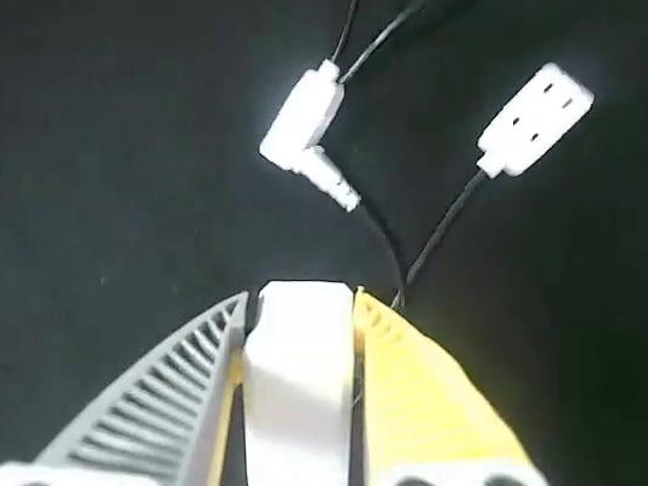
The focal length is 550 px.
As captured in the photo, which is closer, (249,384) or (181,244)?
(249,384)

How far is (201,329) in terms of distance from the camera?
116mm

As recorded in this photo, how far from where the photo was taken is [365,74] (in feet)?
0.984

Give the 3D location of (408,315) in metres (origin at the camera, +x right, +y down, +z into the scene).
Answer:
(0.045, 0.038, 0.295)

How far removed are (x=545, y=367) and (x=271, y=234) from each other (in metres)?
0.157

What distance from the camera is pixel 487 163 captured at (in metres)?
0.284

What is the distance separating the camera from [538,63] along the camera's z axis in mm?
288

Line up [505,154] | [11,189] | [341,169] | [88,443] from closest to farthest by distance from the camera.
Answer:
[88,443] < [505,154] < [341,169] < [11,189]

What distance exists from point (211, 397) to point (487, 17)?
267 mm

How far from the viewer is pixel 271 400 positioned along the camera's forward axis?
125 mm

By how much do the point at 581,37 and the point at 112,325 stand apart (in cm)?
30.0

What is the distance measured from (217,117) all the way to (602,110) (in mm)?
205

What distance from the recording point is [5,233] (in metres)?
0.328

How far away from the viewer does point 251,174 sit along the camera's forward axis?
1.009ft

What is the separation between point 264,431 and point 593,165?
0.230 meters

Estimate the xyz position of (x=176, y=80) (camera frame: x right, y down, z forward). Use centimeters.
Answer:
(-8.6, -9.5, 31.5)

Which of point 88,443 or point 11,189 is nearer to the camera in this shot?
point 88,443

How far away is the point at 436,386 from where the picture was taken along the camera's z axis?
0.102 metres

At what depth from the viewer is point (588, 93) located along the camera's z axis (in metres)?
0.285

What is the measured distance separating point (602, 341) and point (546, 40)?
15.6 centimetres

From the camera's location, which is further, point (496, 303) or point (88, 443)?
point (496, 303)

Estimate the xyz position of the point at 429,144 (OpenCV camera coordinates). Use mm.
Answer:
(56, -53, 295)

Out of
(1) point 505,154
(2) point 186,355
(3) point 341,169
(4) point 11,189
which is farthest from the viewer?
(4) point 11,189
